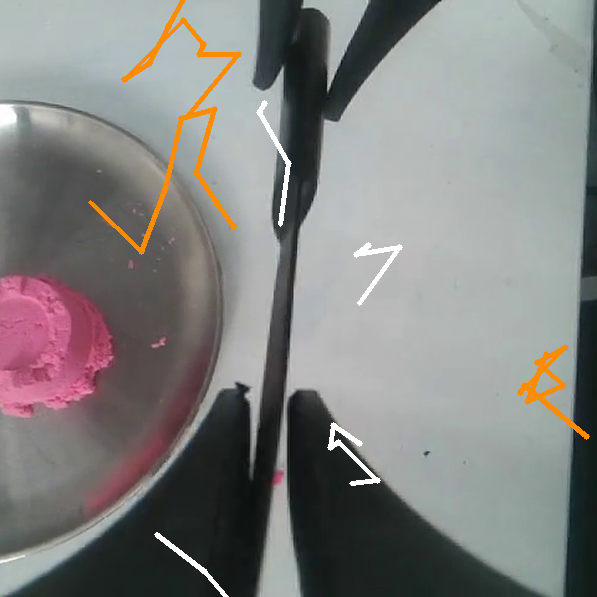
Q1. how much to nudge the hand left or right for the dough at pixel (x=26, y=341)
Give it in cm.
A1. Should be 12.5 cm left.

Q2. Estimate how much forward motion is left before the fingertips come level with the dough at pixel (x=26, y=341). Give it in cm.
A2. 18.8 cm forward.

